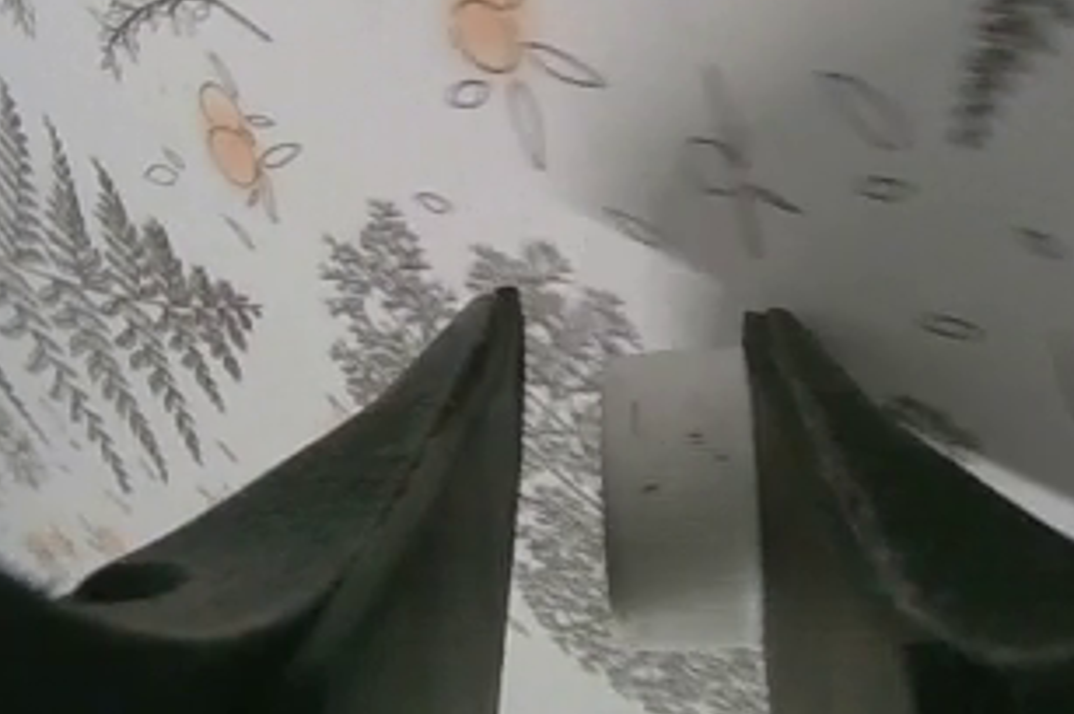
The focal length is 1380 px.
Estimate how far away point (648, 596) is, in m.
0.142
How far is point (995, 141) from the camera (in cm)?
12.3
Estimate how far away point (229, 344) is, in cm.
22.5
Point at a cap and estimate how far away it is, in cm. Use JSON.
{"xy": [683, 495], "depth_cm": 14.0}
